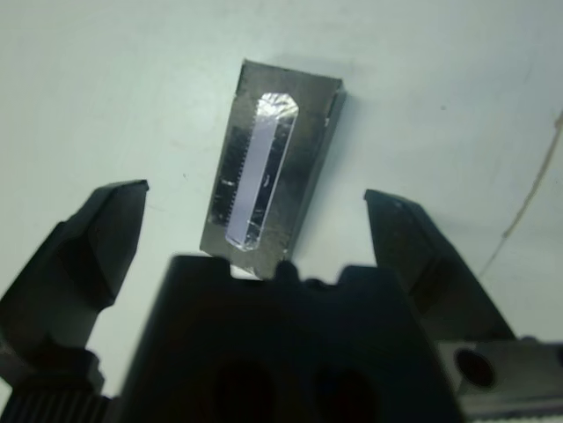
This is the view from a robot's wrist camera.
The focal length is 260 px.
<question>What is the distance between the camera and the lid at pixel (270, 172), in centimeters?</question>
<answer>15.3cm</answer>
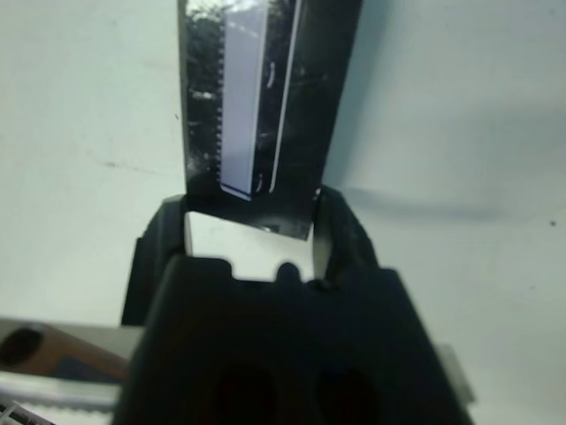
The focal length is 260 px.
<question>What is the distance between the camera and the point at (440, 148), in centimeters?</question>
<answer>11.0cm</answer>
